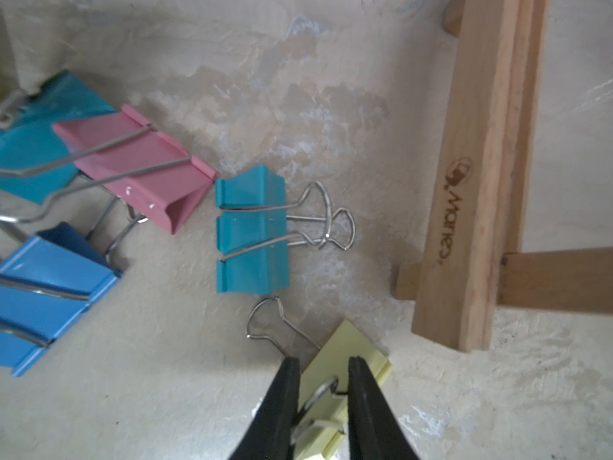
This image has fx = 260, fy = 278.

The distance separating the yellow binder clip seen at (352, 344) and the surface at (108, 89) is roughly seventeen centimetres.
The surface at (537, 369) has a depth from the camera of fourteen centimetres.
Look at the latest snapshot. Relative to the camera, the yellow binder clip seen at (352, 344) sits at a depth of thirteen centimetres.
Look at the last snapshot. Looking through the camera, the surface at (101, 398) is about twelve centimetres away.
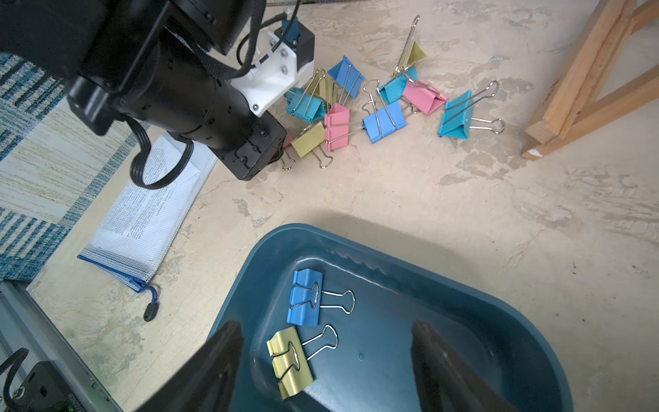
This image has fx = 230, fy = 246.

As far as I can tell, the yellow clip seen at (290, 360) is twenty-two centimetres from the camera.
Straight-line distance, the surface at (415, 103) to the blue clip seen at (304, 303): twenty-eight centimetres.
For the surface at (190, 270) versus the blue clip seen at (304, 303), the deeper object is the surface at (190, 270).
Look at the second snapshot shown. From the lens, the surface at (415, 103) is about thirty-two centimetres away.
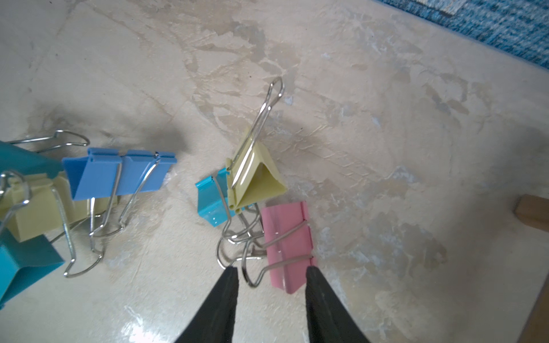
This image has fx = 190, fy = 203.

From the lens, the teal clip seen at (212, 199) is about thirteen centimetres away.
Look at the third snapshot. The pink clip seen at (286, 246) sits thirteen centimetres from the camera.
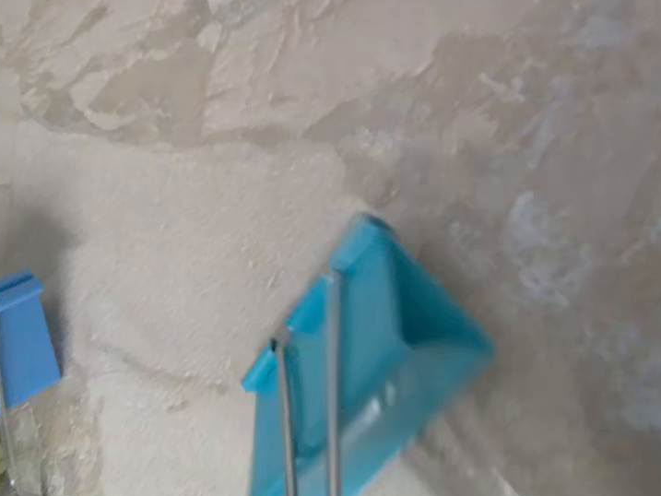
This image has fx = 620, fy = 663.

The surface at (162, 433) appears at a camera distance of sixteen centimetres.
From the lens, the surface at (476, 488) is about thirteen centimetres away.
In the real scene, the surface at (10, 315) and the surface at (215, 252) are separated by six centimetres, point to point.
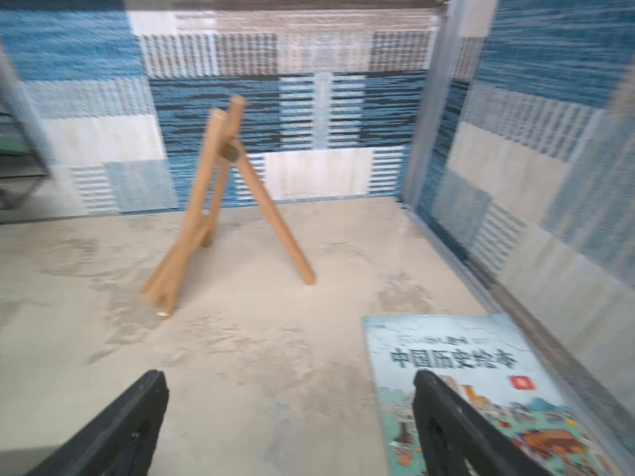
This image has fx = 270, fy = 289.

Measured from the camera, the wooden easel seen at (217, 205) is forty-four centimetres away.
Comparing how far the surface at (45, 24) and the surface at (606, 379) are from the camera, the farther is the surface at (45, 24).
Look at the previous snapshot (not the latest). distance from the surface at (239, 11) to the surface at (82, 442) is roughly twelve centimetres
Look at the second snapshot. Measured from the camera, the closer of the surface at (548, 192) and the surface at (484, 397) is the surface at (484, 397).
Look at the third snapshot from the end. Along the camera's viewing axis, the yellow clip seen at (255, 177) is eleven centimetres out.
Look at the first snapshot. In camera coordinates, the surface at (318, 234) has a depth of fourteen centimetres.
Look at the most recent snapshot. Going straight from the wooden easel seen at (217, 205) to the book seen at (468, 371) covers forty-one centimetres.
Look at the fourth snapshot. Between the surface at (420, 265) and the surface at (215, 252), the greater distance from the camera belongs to the surface at (215, 252).
